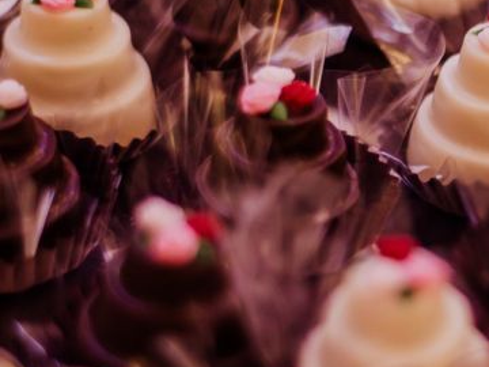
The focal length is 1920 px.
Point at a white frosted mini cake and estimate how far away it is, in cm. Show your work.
Pixel: (391, 321)
Endpoints: (302, 364), (457, 290)
Span in pixels = sqrt((457 - 302)**2 + (364 - 290)**2) = 172 px
Real span ~ 3.4 cm
Distance = focal length * real span / span in pixels = 1920 * 3.4 / 172 = 38.0 cm
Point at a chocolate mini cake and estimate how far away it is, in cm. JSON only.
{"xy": [165, 302], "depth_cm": 38.4}
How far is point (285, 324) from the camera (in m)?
0.40
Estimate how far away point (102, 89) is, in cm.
46.2
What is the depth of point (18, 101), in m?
0.42
